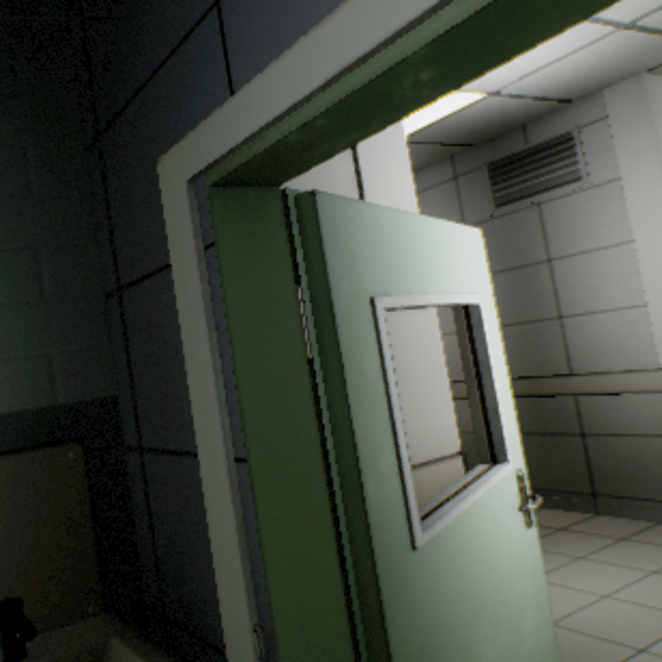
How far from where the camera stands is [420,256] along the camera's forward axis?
7.52 feet

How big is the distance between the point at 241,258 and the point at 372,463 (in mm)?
610

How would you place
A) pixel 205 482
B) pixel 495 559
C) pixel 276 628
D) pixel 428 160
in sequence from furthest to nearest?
pixel 428 160 → pixel 495 559 → pixel 205 482 → pixel 276 628

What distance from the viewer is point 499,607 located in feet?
7.92

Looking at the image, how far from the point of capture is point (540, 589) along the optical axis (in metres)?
2.86

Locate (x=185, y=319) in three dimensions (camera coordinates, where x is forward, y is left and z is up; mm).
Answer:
(1643, 362, 31)

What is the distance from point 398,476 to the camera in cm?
188

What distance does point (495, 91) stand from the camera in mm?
5113

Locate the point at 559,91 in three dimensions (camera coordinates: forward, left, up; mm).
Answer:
(5366, -1662, 1809)

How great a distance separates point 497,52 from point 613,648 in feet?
11.4

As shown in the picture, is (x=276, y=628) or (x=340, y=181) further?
(x=340, y=181)

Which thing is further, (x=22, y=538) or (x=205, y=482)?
(x=22, y=538)

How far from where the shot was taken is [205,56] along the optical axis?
4.83 ft

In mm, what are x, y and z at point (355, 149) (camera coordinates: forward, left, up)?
(2906, -85, 771)

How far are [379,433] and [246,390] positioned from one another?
0.44m

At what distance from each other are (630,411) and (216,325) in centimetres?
490

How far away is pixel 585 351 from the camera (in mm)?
5955

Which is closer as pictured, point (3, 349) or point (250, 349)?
point (250, 349)

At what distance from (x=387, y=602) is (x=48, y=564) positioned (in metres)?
0.98

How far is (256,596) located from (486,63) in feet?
3.87

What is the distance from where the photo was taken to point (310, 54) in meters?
1.15

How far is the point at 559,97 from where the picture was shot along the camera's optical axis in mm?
5532

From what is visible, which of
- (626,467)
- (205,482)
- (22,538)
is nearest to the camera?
(205,482)
